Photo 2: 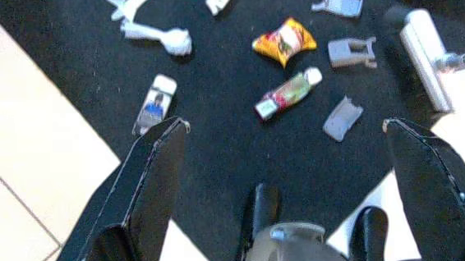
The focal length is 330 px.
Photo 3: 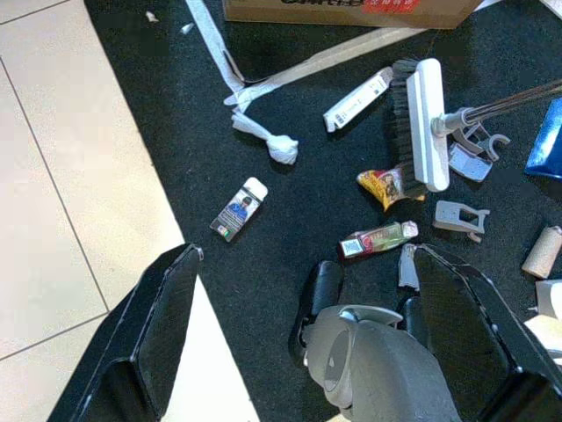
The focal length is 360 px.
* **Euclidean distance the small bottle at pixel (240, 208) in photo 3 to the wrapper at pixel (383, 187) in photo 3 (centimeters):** 26.9
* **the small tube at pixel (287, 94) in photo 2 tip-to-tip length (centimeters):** 15.9
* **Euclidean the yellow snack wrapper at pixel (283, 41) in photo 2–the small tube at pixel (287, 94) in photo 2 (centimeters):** 10.9
